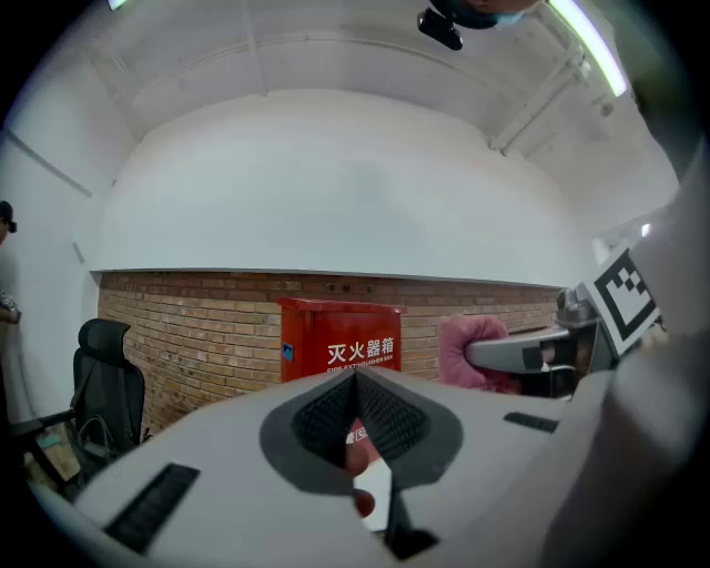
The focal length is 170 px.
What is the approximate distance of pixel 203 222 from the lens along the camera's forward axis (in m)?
0.696

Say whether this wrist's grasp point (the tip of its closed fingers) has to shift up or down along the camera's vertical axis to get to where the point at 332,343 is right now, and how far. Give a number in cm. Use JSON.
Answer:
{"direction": "down", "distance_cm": 8.0}

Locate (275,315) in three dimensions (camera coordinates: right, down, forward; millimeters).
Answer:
(-394, 160, 798)

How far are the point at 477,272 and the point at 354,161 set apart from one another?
939 millimetres

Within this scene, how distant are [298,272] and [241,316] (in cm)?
40.9

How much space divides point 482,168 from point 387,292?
1.203 meters

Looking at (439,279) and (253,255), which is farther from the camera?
(439,279)

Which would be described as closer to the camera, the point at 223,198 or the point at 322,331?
the point at 322,331

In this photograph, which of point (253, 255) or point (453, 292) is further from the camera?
point (453, 292)

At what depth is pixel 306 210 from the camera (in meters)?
0.761

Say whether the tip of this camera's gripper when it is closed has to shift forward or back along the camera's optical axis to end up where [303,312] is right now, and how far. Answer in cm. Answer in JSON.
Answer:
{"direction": "forward", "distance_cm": 22.9}

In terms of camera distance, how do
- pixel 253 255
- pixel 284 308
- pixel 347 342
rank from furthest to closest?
pixel 253 255 > pixel 284 308 > pixel 347 342

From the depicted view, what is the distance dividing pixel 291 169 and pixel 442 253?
3.068 ft

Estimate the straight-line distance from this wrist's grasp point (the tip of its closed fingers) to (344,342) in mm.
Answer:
287

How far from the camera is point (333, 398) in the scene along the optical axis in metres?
0.084

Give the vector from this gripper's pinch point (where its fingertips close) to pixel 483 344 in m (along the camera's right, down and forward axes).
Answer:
(0.115, 0.004, 0.020)

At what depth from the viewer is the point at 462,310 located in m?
0.910

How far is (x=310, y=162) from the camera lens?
0.807m

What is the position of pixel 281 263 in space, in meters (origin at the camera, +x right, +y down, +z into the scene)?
(-0.323, -0.093, 0.713)

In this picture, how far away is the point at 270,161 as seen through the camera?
2.588ft

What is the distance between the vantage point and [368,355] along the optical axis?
1.383 ft

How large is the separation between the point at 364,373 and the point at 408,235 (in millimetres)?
802

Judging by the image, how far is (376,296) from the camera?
870 millimetres

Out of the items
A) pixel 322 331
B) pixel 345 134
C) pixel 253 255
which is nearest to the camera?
pixel 322 331

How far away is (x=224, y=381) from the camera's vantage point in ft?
2.307

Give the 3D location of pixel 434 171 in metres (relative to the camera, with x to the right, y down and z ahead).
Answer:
(0.502, -0.701, 0.864)

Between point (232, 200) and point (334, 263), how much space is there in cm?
67.2
